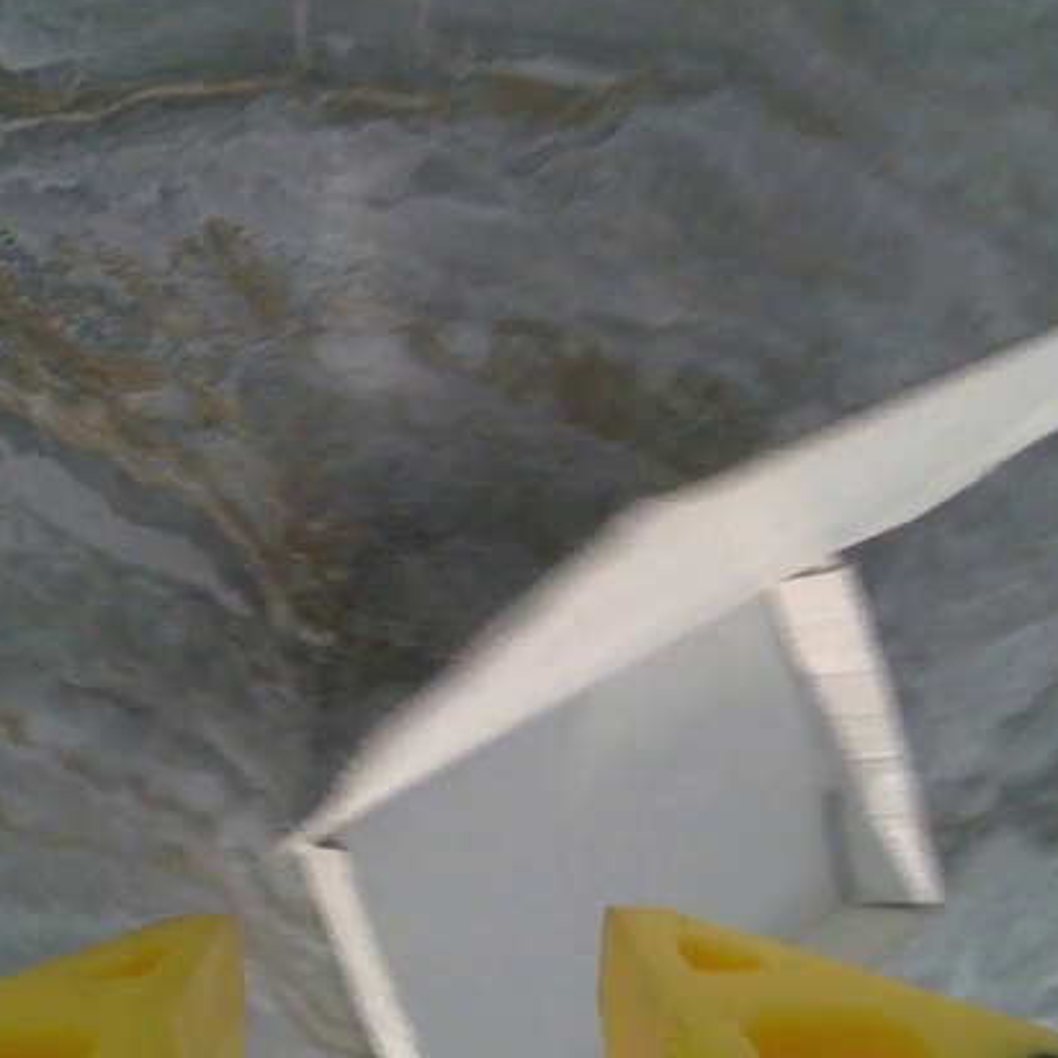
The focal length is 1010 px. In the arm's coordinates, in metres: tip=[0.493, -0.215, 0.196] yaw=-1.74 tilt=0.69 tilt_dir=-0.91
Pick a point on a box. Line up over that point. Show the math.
Box: at (649, 791)
Going straight down, the gripper lands at: (71, 760)
Error right in the picture ≈ 0.183 m
Error up in the picture ≈ -0.022 m
Picture right, in the arm's axes = (cos(yaw), sin(yaw)) = (cos(-1.74), sin(-1.74)) = (-0.168, -0.986)
Picture up, in the arm's axes = (-sin(yaw), cos(yaw)) = (0.986, -0.168)
Move = error right × picture right + error up × picture up = 0.183 × (-0.168, -0.986) + (-0.022) × (0.986, -0.168) = (-0.052, -0.177) m
New position = tip + move = (0.493, -0.215) + (-0.052, -0.177) = (0.441, -0.392) m
Length of the move = √((-0.052)² + (-0.177)²) = 0.184 m
Already lined up (within 0.02 m)? 0.184 ≥ 0.02, so no
